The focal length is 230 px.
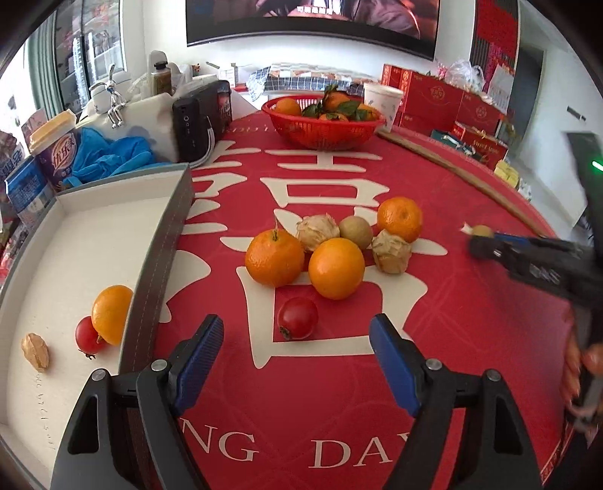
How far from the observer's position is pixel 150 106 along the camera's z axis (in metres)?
0.18

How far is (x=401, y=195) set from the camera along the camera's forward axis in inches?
8.66

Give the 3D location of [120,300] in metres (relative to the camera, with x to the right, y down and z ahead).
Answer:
(-0.098, 0.024, 0.101)

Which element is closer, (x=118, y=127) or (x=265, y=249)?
(x=265, y=249)

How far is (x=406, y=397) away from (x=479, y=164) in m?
0.49

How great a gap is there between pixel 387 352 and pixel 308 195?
159mm

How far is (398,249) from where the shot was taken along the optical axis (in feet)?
0.45

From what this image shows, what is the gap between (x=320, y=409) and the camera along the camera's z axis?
0.329 ft

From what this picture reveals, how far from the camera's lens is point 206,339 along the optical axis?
0.09 metres

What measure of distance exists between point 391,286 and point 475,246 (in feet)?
0.31

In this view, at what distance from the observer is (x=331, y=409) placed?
3.93 inches

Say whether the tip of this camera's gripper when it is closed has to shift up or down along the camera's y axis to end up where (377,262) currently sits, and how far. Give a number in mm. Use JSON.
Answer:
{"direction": "up", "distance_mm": 32}

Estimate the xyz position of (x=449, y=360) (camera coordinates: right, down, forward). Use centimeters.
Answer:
(9.7, 6.5, 11.3)

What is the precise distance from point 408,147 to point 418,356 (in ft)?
1.10

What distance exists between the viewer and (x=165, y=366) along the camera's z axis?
6.7 centimetres

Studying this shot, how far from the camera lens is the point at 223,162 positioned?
0.25 metres

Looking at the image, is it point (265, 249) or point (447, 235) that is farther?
point (447, 235)

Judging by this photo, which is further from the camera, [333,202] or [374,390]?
[333,202]

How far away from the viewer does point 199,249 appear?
0.17 meters

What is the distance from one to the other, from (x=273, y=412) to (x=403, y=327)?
92 mm

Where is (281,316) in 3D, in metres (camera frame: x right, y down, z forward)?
(-0.008, 0.030, 0.118)

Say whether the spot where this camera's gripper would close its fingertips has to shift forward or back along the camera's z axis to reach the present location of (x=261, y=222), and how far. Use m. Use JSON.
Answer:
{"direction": "forward", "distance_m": 0.054}

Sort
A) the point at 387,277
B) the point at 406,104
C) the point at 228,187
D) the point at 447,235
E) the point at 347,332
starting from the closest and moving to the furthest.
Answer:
1. the point at 347,332
2. the point at 387,277
3. the point at 447,235
4. the point at 228,187
5. the point at 406,104

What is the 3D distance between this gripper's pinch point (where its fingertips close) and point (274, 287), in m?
0.03

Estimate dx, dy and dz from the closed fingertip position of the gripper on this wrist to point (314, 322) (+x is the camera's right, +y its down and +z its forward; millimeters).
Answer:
(10, -1, -12)

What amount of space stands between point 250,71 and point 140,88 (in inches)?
63.91

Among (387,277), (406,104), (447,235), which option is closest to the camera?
(387,277)
